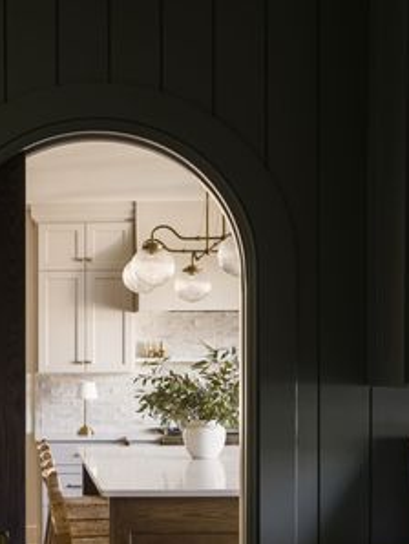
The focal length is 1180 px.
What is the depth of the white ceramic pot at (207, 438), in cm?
652.0
